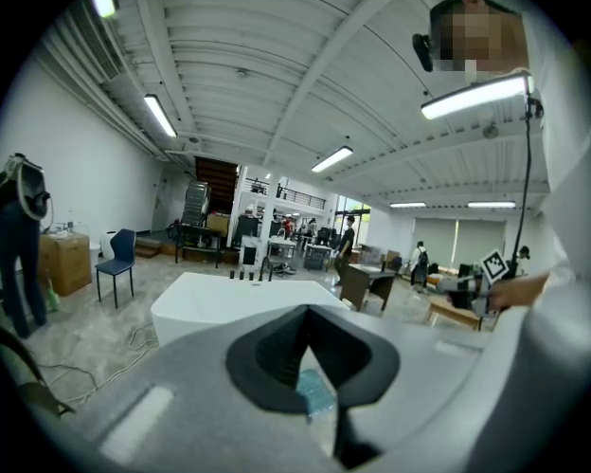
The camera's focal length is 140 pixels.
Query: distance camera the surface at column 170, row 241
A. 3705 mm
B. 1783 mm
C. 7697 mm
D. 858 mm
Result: A.
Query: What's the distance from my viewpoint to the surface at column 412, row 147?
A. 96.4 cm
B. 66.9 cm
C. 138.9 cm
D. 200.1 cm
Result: D.
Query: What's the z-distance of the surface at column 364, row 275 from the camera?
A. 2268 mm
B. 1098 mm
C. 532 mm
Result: A.
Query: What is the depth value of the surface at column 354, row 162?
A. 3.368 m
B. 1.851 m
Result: A.
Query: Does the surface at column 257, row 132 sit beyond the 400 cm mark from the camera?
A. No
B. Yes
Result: A.
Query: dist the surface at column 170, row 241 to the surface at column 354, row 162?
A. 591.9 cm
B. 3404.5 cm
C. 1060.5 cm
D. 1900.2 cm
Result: A.
